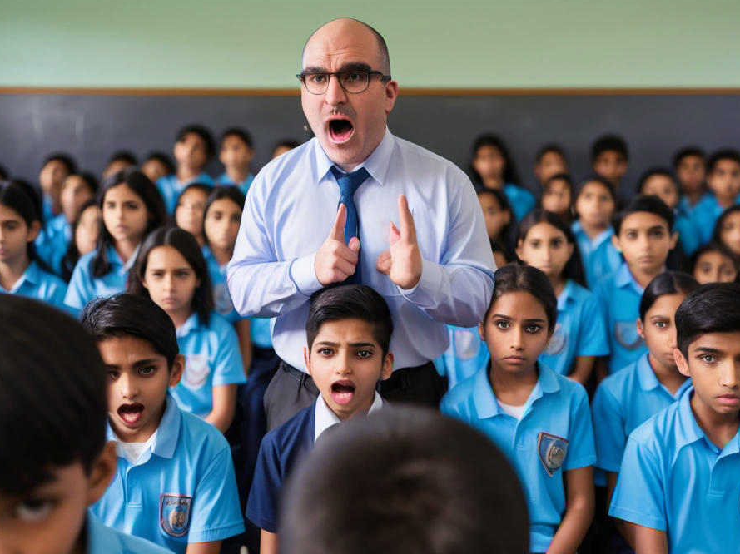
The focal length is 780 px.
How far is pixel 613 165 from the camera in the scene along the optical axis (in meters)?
5.37

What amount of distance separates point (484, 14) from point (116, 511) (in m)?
4.91

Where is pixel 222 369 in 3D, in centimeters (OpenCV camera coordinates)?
(-47, 29, 245)

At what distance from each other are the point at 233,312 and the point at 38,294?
734 millimetres

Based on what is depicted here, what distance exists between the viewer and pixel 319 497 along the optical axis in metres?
0.58

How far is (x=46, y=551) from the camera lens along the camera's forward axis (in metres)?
0.67

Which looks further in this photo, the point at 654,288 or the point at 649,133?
the point at 649,133

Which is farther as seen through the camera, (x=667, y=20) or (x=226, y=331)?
(x=667, y=20)

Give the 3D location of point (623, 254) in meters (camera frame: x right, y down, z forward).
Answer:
(1.05, -0.09, 3.23)

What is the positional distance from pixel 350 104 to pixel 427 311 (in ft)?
1.65

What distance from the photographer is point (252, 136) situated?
18.9 feet

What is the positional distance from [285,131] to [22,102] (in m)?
1.91

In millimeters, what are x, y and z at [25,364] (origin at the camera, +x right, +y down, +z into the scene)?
(-285, 73, 641)

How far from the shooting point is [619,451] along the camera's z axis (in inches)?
85.0

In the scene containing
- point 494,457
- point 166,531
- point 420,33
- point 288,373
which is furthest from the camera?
point 420,33

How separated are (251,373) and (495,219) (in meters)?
1.47

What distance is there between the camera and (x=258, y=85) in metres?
5.71

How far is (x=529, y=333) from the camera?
211 cm

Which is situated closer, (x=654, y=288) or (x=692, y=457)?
(x=692, y=457)

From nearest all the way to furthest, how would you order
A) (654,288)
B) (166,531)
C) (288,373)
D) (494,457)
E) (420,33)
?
(494,457) → (166,531) → (288,373) → (654,288) → (420,33)

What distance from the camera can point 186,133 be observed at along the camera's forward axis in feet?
16.9

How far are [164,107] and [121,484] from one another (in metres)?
4.48

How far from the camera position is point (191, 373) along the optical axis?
248cm
